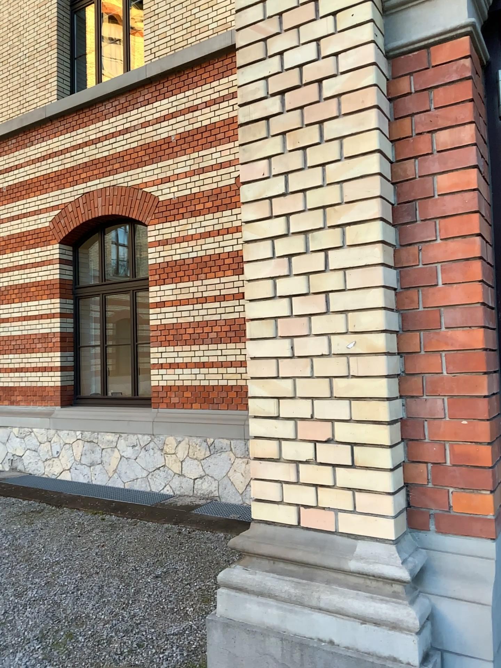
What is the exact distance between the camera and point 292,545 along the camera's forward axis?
1789mm

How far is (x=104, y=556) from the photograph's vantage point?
4.52 metres

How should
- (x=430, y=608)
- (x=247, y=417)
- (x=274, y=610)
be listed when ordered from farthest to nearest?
(x=247, y=417), (x=274, y=610), (x=430, y=608)

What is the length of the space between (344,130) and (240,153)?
413mm

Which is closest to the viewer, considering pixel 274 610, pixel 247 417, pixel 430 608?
pixel 430 608

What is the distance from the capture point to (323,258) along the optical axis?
5.93ft

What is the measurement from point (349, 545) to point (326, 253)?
92cm

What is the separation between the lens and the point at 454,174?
172 centimetres

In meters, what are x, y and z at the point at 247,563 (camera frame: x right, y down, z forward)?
(-0.01, 0.80, 1.87)

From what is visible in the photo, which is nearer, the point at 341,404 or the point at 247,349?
the point at 341,404

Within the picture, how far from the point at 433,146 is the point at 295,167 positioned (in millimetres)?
445

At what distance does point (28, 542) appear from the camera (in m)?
4.79

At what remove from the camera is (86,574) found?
13.7 ft

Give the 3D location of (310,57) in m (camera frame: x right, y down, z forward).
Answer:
(0.20, -0.90, 1.85)

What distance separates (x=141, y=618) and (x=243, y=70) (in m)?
3.22

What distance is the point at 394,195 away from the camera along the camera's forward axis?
1811 mm

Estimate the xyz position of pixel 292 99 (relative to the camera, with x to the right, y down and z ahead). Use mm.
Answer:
(145, -772, 1880)

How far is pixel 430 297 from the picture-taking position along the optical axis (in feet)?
5.74

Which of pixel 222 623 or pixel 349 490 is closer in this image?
pixel 349 490

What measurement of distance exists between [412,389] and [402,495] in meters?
0.34

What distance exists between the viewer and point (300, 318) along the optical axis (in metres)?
1.85

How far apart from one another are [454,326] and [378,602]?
2.78 ft
